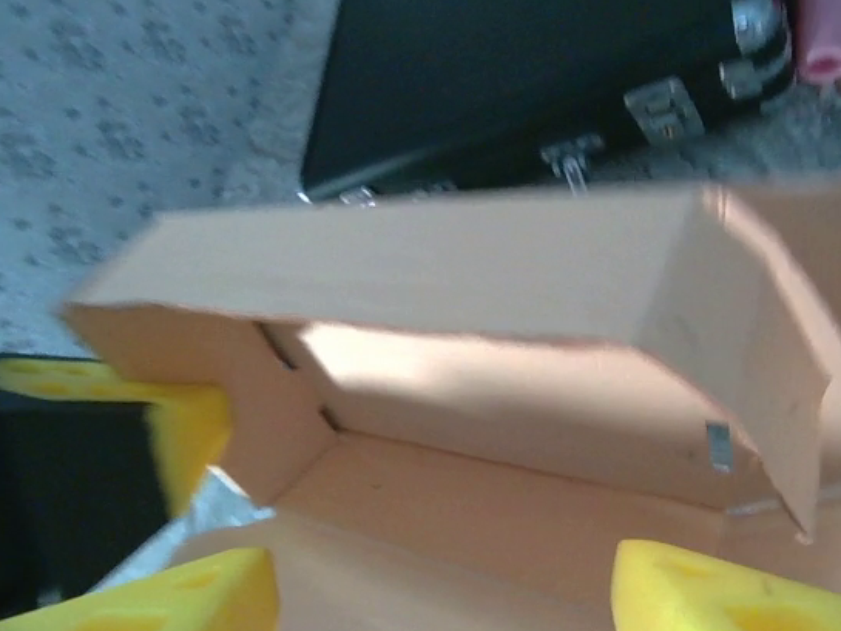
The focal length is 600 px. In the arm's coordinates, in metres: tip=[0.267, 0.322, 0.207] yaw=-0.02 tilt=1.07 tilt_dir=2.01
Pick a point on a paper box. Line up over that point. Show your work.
Paper box: pixel (476, 384)
Where the gripper would land: (715, 604)
Offset right in the image ≈ -0.028 m
Offset up in the image ≈ 0.055 m
Image right, in the arm's axes = (cos(yaw), sin(yaw)) = (cos(-0.02), sin(-0.02)) = (1.000, -0.020)
Image up, in the arm's axes = (-sin(yaw), cos(yaw)) = (0.020, 1.000)
Move = offset right × image right + offset up × image up = -0.028 × (1.000, -0.020) + 0.055 × (0.020, 1.000) = (-0.027, 0.056) m
Goal = tip + move = (0.267, 0.322) + (-0.027, 0.056) = (0.240, 0.378) m
Length of the move = √((-0.027)² + 0.056²) = 0.062 m
Already lined up (within 0.02 m)? 0.062 ≥ 0.02, so no
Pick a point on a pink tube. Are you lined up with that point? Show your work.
Pink tube: pixel (829, 48)
Where the gripper would land: (715, 604)
Offset right in the image ≈ 0.086 m
Offset up in the image ≈ 0.221 m
Image right, in the arm's axes = (cos(yaw), sin(yaw)) = (cos(-0.02), sin(-0.02)) = (1.000, -0.020)
Image up, in the arm's axes = (-sin(yaw), cos(yaw)) = (0.020, 1.000)
Move = offset right × image right + offset up × image up = 0.086 × (1.000, -0.020) + 0.221 × (0.020, 1.000) = (0.090, 0.219) m
Goal = tip + move = (0.267, 0.322) + (0.090, 0.219) = (0.357, 0.541) m
Length of the move = √(0.090² + 0.219²) = 0.237 m
Lined up (within 0.02 m)? 0.237 ≥ 0.02, so no
